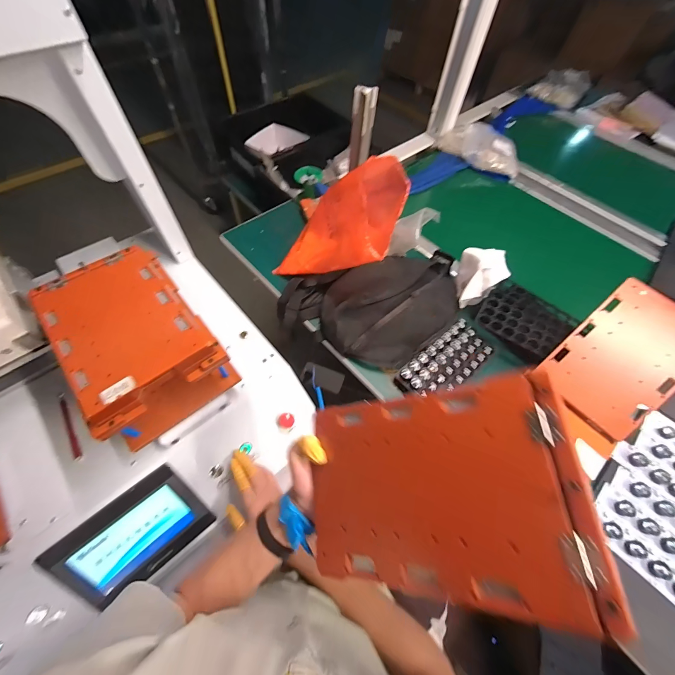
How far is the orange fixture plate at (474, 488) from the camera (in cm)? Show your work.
Edge pixels: (313, 520), (601, 522)
True span ~ 26.0 cm
Span in the image = sqrt((601 - 313)**2 + (522 - 520)**2) = 288 px
Focal length ~ 300 px
Depth = focal length * true span / span in the image = 300 * 26.0 / 288 = 27.1 cm
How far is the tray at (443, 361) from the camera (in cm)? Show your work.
Edge pixels: (402, 392), (476, 331)
True span ~ 18.1 cm
Span in the image = sqrt((476 - 402)**2 + (392 - 331)**2) = 96 px
Depth = focal length * true span / span in the image = 300 * 18.1 / 96 = 56.6 cm
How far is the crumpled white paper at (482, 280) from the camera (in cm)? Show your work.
Edge pixels: (475, 247), (475, 304)
True span ~ 11.8 cm
Span in the image = 304 - 247 = 57 px
Depth = focal length * true span / span in the image = 300 * 11.8 / 57 = 62.1 cm
